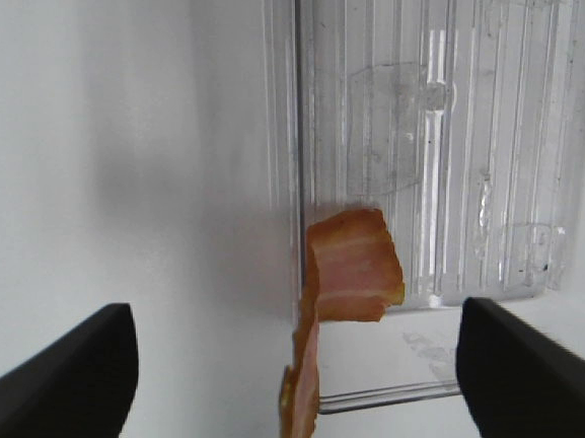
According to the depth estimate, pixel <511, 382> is 10cm from the camera.
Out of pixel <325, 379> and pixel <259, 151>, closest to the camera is pixel <259, 151>.
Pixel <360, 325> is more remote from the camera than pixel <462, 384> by 10cm.
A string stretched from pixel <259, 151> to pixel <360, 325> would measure 9cm.
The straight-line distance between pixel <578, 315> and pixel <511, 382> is 18cm.
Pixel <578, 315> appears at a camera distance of 24cm.
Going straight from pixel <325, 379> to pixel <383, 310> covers 4cm.
